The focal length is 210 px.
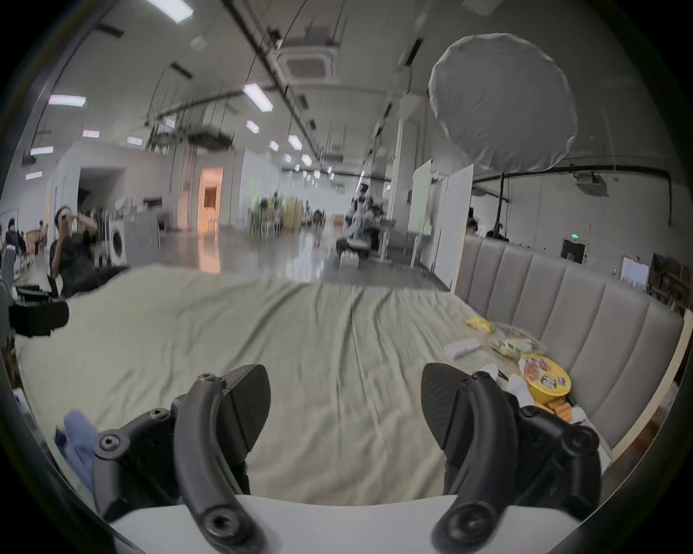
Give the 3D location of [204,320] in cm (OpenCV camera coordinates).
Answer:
(-45.5, 13.7, 54.5)

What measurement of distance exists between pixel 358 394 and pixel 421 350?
0.259 m

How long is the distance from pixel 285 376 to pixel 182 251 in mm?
4570

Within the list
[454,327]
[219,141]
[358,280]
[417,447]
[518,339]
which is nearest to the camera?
[417,447]

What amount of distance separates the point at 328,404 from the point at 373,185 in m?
7.155

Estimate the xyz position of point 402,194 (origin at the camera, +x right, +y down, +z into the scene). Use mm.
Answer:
(1543, -2289, 5270)

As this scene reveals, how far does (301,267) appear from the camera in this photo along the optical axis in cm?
329.6

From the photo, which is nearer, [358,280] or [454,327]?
[454,327]

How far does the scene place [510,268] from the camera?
63.8 cm

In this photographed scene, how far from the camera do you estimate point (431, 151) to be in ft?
16.262

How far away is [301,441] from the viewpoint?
0.265m

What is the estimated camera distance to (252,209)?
20.343 ft

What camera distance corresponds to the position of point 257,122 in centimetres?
529.8

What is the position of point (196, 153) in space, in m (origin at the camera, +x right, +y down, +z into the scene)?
(-5.402, -4.441, 5.161)

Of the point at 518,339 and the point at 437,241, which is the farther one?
the point at 437,241

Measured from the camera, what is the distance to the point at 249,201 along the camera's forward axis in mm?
6180

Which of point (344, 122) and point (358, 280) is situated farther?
point (344, 122)

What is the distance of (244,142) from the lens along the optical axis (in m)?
5.630

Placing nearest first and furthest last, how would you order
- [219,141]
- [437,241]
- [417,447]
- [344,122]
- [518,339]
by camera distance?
[417,447]
[518,339]
[437,241]
[219,141]
[344,122]

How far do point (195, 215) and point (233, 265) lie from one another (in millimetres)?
4739

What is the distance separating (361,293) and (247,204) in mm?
6667

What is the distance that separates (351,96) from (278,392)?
6927 millimetres

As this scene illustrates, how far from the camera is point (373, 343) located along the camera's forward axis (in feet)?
1.886
